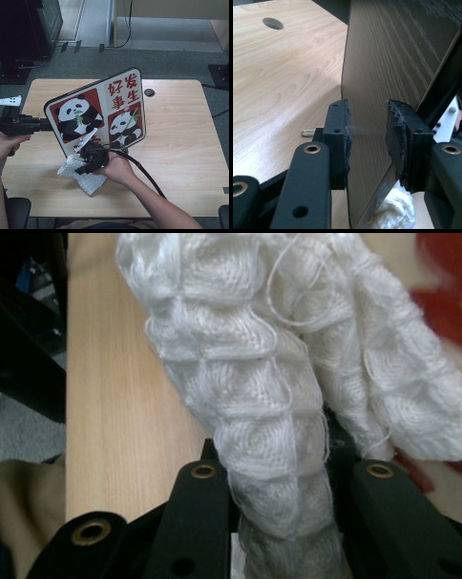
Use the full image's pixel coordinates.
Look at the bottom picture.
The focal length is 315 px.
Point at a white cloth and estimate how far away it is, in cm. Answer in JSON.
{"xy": [267, 392], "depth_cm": 6.8}
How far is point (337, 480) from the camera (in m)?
0.080
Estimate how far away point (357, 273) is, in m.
0.080
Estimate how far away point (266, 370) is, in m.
0.068
